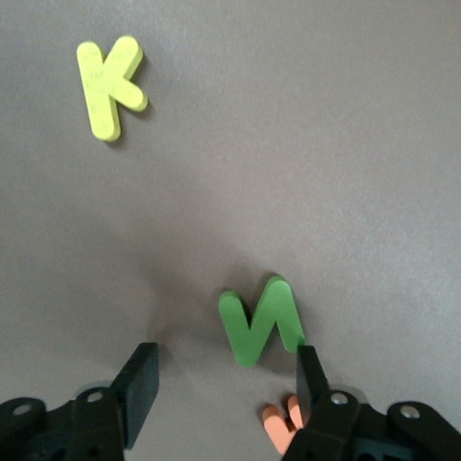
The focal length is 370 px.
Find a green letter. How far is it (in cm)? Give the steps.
Pixel: (261, 322)
Endpoints: (226, 332), (297, 311)
Apparent span = √((297 - 226)² + (332 - 311)²) = 74 px
Physical span ≈ 2.9 cm
Distance from the camera = focal length · physical span / apparent span = 370 · 2.9 / 74 = 14.5 cm
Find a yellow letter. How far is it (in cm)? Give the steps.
Pixel: (109, 87)
Endpoints: (84, 93), (137, 86)
Apparent span = √((137 - 84)² + (93 - 86)²) = 53 px
Physical span ≈ 1.9 cm
Distance from the camera = focal length · physical span / apparent span = 370 · 1.9 / 53 = 13.3 cm
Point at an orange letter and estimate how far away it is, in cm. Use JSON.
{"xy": [279, 426], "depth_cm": 15.6}
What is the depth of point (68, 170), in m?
0.143
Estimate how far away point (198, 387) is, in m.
0.159
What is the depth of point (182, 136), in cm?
14.3
